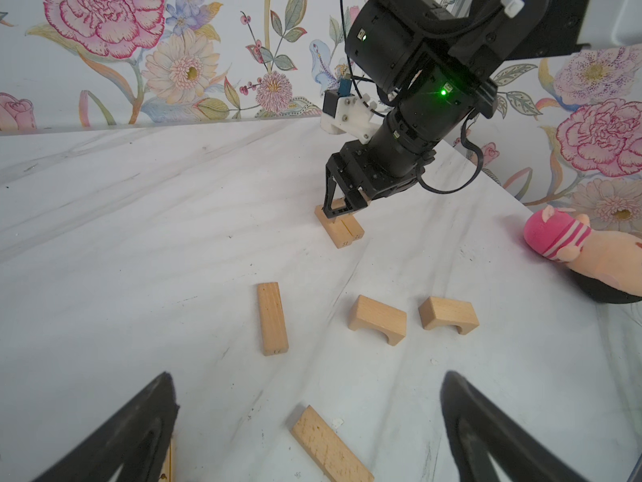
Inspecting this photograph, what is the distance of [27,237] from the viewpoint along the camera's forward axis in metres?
0.30

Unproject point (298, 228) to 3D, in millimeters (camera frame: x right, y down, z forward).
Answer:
(-36, -18, 411)

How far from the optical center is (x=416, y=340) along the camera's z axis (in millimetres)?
344

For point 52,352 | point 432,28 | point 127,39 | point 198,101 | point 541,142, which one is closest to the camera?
point 432,28

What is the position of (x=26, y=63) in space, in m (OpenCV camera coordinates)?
(-0.444, -0.250, 0.380)

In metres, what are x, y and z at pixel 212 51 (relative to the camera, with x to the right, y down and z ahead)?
(-0.207, -0.336, 0.496)

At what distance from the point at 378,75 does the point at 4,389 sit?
416 millimetres

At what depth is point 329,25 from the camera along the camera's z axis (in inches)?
22.85

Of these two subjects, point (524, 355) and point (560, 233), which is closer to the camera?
point (524, 355)

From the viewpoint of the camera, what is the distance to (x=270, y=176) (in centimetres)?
47.0

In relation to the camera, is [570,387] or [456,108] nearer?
[456,108]

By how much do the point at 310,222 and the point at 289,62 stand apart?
384 mm

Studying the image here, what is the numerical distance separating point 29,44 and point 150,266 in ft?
1.23

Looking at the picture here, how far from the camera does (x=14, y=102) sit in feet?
1.31

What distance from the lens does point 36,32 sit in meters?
0.37

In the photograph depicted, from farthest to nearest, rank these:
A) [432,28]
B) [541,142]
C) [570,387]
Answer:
[541,142], [570,387], [432,28]

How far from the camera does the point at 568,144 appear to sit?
0.59 m

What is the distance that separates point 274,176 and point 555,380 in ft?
1.56

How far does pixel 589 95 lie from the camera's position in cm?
54.5

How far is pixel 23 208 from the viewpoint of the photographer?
32.2 cm

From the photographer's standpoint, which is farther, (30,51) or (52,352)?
(30,51)

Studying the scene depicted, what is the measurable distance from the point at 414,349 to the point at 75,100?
64.2 centimetres

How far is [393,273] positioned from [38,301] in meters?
0.42
